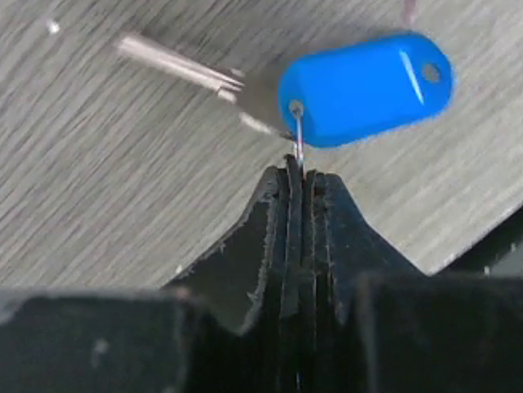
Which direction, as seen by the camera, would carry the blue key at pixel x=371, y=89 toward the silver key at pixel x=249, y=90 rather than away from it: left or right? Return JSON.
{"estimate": "left"}
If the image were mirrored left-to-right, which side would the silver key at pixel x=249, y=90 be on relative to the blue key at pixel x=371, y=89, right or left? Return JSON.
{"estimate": "right"}
